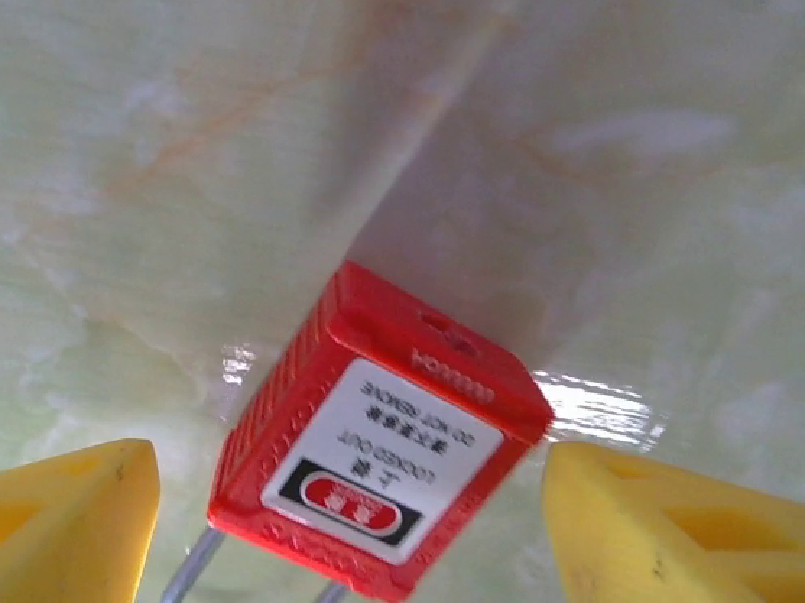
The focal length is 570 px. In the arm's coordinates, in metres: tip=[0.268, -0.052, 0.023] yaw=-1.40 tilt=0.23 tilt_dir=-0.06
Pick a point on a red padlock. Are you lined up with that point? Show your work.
Red padlock: at (379, 451)
Going straight down, the gripper lands at: (349, 433)
Offset right in the picture ≈ 0.004 m
Offset up in the picture ≈ 0.002 m
Picture right, in the arm's axes = (cos(yaw), sin(yaw)) = (cos(-1.40), sin(-1.40)) = (0.170, -0.985)
Picture up, in the arm's axes = (-sin(yaw), cos(yaw)) = (0.985, 0.170)
Move = offset right × picture right + offset up × picture up = 0.004 × (0.170, -0.985) + 0.002 × (0.985, 0.170) = (0.003, -0.004) m
Target = tip + move = (0.268, -0.052) + (0.003, -0.004) = (0.271, -0.056) m
Length of the move = √(0.003² + (-0.004)²) = 0.005 m
Lined up (within 0.02 m)? 0.005 < 0.02, so yes
